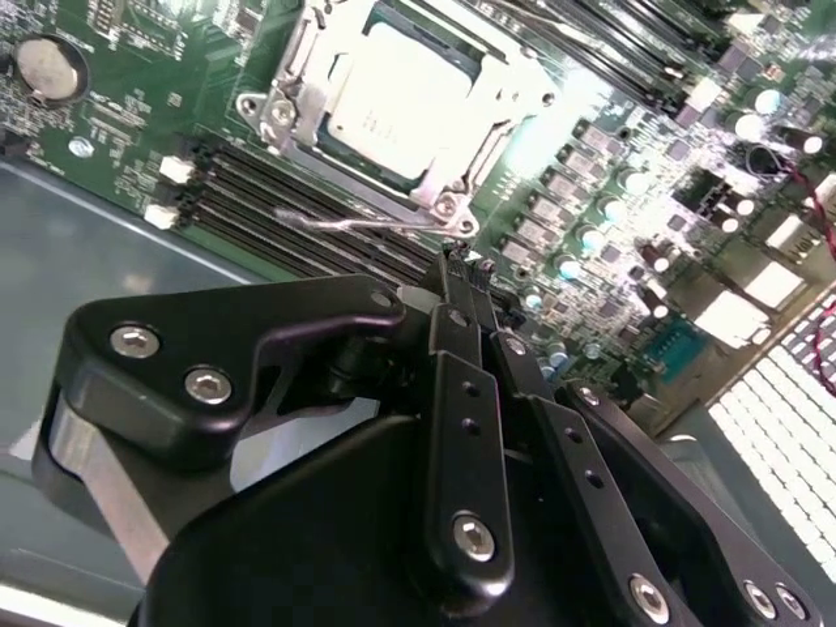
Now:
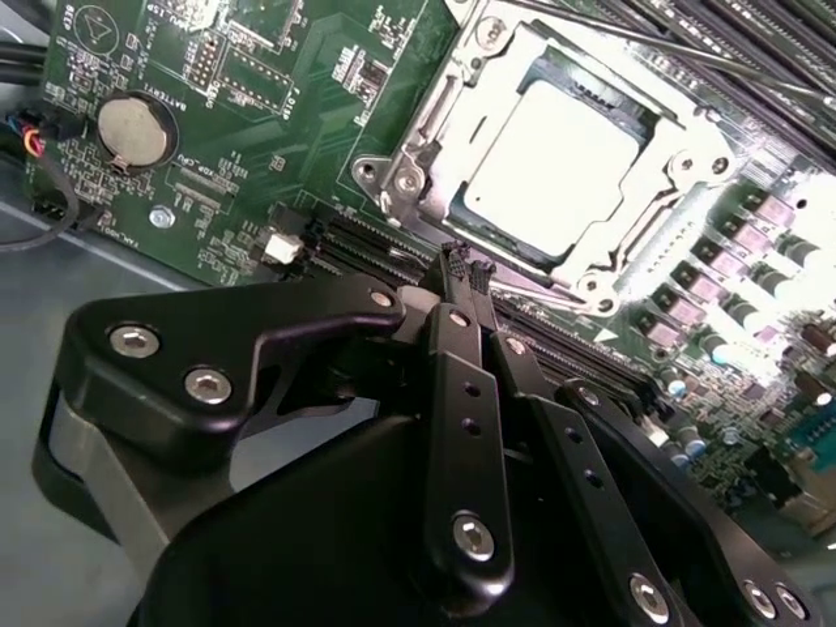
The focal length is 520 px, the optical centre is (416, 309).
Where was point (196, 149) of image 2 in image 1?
[105, 87]
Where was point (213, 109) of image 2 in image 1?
[116, 51]
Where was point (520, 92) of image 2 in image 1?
[365, 33]
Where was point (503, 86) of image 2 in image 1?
[351, 28]
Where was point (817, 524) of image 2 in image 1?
[660, 424]
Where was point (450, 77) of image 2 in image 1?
[307, 21]
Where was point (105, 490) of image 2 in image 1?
on the gripper
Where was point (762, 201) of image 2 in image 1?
[584, 130]
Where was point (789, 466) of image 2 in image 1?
[646, 379]
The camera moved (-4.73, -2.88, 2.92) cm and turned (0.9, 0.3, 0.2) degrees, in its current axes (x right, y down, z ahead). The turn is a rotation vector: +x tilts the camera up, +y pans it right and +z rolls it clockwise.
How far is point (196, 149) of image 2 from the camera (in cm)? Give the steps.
Match in image 1: (105, 87)
Lens distortion: small
Without the rotation = (105, 87) rotated by (-0.9, -0.3, -0.2) degrees = (103, 97)
Disparity in x = 103 − 196 = -93 px
Pixels from centre = 103 − 416 = -313 px
Depth = (focal length × move right − pixels from centre × move ahead) ÷ disparity = (520 × (-4.73) − (-313) × 2.92) ÷ (-93) = (-2459.6 − (-913.96)) ÷ (-93) = -1545.64 ÷ (-93) = 16.6 cm
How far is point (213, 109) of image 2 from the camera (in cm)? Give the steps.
Match in image 1: (116, 51)
Lens distortion: small
Without the rotation = (116, 51) rotated by (-0.9, -0.3, -0.2) degrees = (114, 61)
Disparity in x = 114 − 213 = -99 px
Pixels from centre = 114 − 416 = -302 px
Depth = (focal length × move right − pixels from centre × move ahead) ÷ disparity = (520 × (-4.73) − (-302) × 2.92) ÷ (-99) = (-2459.6 − (-881.84)) ÷ (-99) = -1577.76 ÷ (-99) = 15.9 cm
